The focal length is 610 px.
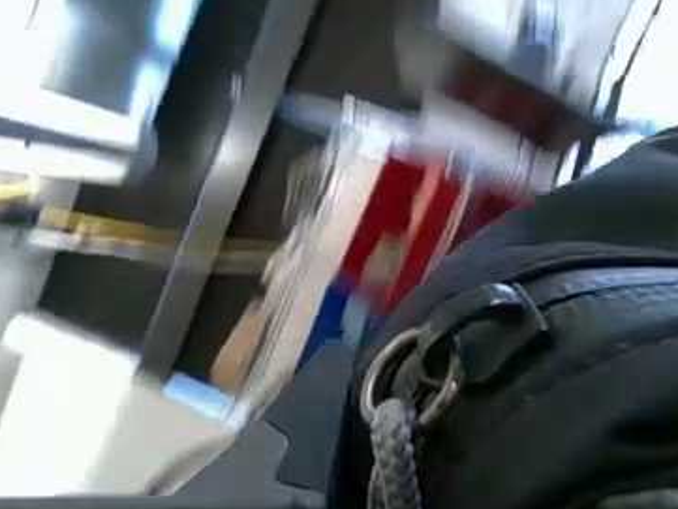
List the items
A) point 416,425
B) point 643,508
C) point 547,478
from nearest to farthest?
point 643,508
point 547,478
point 416,425

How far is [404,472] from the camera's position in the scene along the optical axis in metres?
0.076

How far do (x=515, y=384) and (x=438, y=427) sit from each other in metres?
0.012

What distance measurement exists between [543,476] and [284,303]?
2.923 m

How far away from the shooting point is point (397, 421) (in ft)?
0.263

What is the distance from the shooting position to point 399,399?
0.087 meters

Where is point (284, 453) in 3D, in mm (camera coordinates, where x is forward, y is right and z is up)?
(65, -6, -21)

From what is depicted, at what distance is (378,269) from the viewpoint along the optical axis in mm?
2835

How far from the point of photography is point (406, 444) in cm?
7.9

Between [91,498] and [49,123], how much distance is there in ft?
5.646

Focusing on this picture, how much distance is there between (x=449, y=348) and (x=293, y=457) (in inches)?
1.36

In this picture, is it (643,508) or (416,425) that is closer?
(643,508)

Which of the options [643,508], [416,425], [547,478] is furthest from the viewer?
[416,425]

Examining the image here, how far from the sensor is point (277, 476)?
6.0 cm

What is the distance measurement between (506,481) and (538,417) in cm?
1.3

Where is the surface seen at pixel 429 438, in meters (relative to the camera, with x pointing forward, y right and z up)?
(0.082, 0.012, -0.025)

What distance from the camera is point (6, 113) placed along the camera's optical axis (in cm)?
140.3

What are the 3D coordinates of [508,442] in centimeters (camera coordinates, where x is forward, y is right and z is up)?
(6.8, 1.9, -2.1)

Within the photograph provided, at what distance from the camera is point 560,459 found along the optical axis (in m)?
0.064

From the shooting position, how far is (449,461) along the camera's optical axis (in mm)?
74
